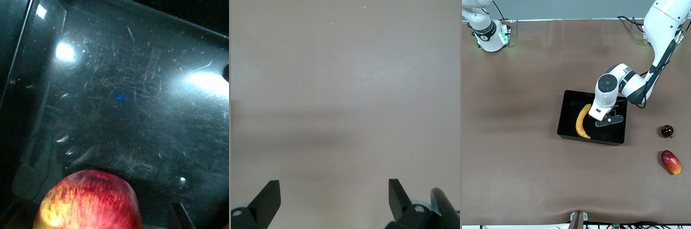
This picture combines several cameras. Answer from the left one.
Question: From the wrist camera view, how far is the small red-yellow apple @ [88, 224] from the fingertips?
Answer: The gap is 40 millimetres.

